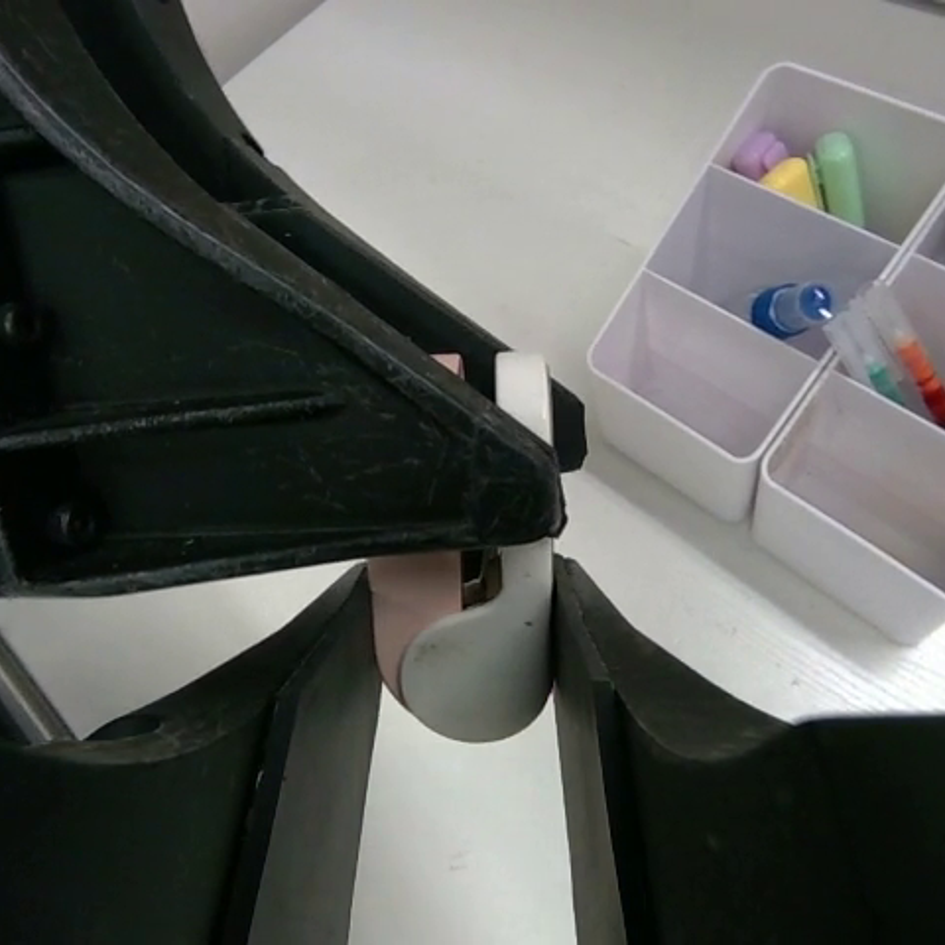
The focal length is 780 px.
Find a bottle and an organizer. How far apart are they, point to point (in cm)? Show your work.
Bottle: at (788, 310), depth ≈ 31.0 cm
Organizer: at (900, 516), depth ≈ 35.4 cm
Gap across the image ≈ 10.9 cm
Depth gap = 35.4 - 31.0 = 4.4 cm
Straight-line distance = sqrt(gap across the image^2 + depth gap^2) = sqrt(10.9^2 + 4.4^2) = 11.8 cm
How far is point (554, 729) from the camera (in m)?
0.362
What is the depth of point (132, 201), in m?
0.100
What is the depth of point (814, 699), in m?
0.346
